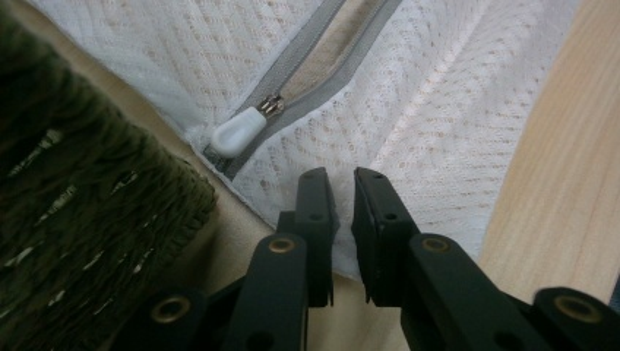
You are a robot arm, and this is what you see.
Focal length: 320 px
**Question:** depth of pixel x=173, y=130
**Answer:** It's about 136 mm away.

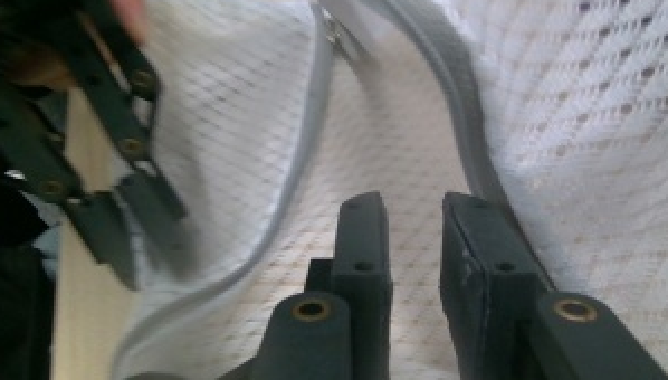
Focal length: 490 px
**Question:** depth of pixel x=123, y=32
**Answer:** It's about 168 mm away.

